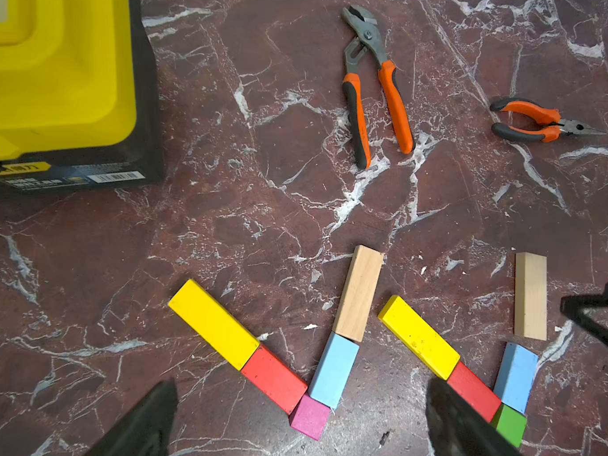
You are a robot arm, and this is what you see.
Tell me the sideways distance I'd have to cover to line up with the light-blue block @ x=340, y=350. In mm, please. Format: JSON Count left as positive. -> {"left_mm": -41}
Determine the axial distance between the fingertips and the moulded yellow plastic toolbox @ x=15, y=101. In mm, please. Format: JSON -> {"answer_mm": 96}
Relative to the gripper's current aim, how far over and up or down is the moulded yellow plastic toolbox (mm)? Format: JSON Count left and up as positive. -> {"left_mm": 142, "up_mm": 72}
quick check: the long yellow bar @ x=399, y=317 left or right of the tool tip
Format: JSON -> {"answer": "right"}
What's the camera's distance to the light-blue block @ x=340, y=350 (mm)? Format: JSON -> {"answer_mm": 299}
How far in front of the tool tip does the long yellow bar @ x=399, y=317 sit along the gripper's pointing direction, ignoring sideways offset (mm)? Format: JSON -> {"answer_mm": 176}
